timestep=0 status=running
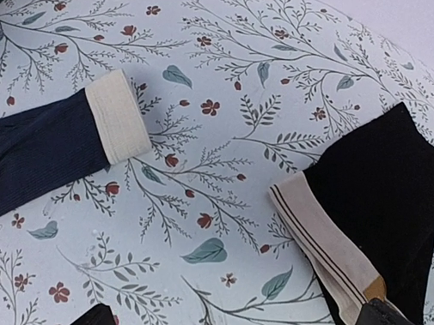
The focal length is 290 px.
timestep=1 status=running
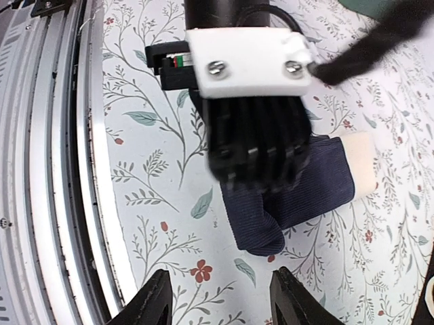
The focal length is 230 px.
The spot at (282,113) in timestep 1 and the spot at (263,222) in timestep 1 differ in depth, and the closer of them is the spot at (282,113) in timestep 1.
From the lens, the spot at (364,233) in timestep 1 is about 8.3 inches away.
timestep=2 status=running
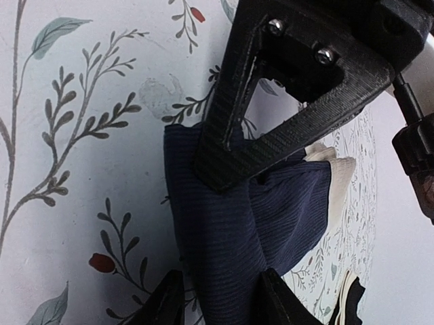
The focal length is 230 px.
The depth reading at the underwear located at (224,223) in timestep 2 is 3.2 inches.
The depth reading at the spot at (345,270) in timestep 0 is 8.1 inches.
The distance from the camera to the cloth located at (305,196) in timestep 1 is 7.3 inches.
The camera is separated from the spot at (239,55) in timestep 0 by 11.2 inches.
